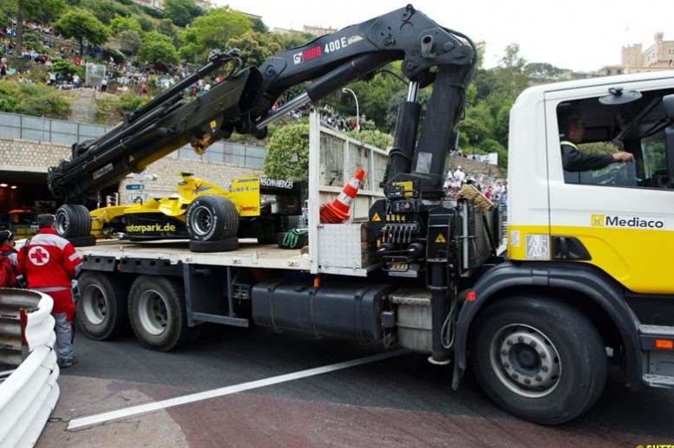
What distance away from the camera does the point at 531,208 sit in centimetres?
377

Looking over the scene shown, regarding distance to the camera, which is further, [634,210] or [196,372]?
[196,372]

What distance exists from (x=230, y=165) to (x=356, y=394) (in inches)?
1095

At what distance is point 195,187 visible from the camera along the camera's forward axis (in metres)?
6.68

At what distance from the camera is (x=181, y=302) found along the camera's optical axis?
5596 mm

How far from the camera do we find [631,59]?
421cm

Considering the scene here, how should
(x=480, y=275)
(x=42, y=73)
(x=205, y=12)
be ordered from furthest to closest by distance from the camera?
(x=205, y=12), (x=42, y=73), (x=480, y=275)

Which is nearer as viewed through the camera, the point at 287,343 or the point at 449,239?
the point at 449,239

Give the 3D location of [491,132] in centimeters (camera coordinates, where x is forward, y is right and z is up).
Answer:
(6490, 2147, 1279)

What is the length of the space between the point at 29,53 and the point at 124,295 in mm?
3131

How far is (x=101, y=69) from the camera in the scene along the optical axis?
9.44 meters

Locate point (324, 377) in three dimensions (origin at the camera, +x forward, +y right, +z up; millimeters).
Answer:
(4981, -129, -1633)

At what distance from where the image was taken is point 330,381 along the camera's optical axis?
4.86 m

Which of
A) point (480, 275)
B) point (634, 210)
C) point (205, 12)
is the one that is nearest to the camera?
point (634, 210)

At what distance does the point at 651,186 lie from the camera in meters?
3.44

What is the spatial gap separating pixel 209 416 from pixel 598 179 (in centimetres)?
374

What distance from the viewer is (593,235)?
11.6 feet

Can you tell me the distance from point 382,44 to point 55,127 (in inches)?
917

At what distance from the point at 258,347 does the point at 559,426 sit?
3.65 m

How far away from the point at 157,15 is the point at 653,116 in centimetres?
623

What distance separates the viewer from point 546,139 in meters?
3.76

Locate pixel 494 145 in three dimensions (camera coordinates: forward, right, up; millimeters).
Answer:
(61348, 20638, 10382)

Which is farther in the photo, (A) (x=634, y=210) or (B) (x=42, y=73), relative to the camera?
(B) (x=42, y=73)
